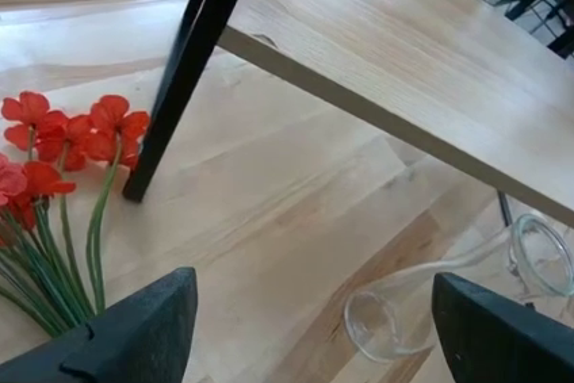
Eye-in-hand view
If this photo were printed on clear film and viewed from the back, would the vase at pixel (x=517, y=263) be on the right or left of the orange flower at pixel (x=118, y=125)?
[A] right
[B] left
B
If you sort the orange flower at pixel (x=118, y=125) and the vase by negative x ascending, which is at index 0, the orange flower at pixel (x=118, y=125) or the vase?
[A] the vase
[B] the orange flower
A
